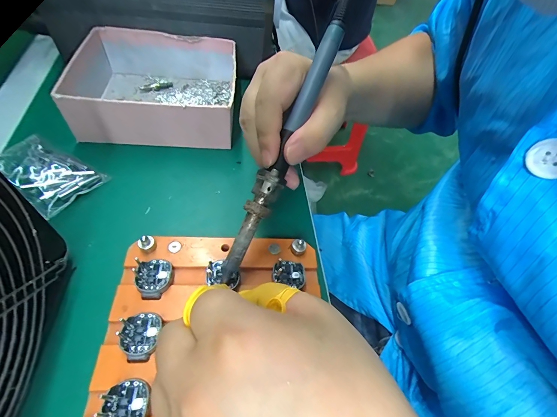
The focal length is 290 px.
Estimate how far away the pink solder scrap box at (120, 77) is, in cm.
32.2
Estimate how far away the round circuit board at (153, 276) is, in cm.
21.7
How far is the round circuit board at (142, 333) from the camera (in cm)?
19.5
